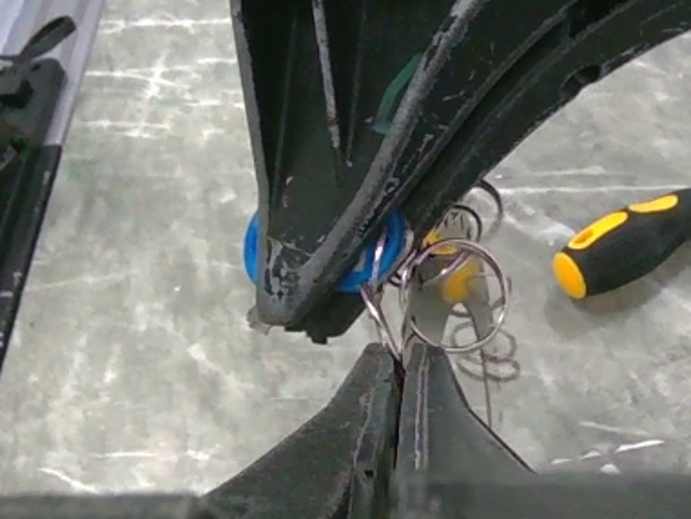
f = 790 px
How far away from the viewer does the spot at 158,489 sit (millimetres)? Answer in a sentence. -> The camera sees the spot at 158,489 at a depth of 319 millimetres.
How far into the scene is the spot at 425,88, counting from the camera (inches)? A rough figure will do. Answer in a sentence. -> In camera coordinates, the spot at 425,88 has a depth of 5 inches.
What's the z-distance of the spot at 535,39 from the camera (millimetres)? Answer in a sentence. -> The camera is separated from the spot at 535,39 by 137 millimetres.
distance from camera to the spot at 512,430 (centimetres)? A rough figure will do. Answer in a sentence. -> From the viewpoint of this photo, the spot at 512,430 is 30 centimetres away.
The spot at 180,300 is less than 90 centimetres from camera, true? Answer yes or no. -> yes
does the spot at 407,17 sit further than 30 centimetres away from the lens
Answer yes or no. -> no
